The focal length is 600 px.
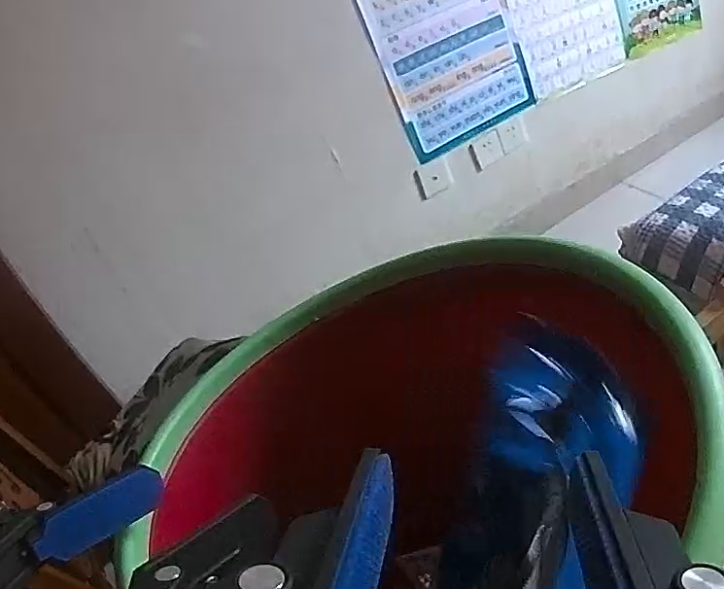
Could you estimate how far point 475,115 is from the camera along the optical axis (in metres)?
1.530

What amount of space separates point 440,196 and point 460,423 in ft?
4.335

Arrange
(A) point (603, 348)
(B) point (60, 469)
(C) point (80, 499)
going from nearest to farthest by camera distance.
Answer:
(C) point (80, 499)
(A) point (603, 348)
(B) point (60, 469)

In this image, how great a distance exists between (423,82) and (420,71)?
0.029 m

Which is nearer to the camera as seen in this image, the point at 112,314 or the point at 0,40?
the point at 0,40

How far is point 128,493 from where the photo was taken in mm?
203

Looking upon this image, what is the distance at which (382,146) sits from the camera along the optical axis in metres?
1.468

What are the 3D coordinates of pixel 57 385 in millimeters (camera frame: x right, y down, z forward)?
(-734, 201, 1282)

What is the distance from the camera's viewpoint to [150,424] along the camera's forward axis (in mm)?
973

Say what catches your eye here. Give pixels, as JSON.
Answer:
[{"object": "blue snack wrapper", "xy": [524, 563]}]

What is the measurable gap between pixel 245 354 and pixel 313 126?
116.3 cm

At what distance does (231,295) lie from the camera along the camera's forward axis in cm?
148.3

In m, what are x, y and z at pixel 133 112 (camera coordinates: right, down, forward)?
(-0.513, -0.395, 1.205)

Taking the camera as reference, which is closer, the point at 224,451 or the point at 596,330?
the point at 596,330

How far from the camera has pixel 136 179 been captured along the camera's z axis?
1.268 m

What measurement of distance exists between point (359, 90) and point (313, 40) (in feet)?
0.565

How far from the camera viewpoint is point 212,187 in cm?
134.8

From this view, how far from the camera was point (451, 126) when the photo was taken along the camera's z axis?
59.77 inches
